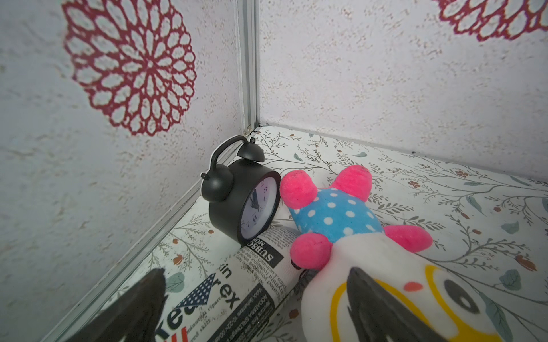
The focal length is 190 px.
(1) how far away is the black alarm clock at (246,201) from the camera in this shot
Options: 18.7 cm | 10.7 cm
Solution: 18.7 cm
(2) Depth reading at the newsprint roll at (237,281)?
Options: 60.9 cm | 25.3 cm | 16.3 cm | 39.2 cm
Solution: 16.3 cm
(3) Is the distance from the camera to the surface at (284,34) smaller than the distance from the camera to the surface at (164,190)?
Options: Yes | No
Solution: No
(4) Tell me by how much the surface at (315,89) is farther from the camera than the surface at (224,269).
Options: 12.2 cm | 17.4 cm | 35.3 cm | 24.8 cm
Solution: 24.8 cm
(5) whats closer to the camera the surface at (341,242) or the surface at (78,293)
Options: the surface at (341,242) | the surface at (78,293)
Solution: the surface at (341,242)
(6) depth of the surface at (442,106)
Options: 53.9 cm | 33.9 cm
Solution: 33.9 cm
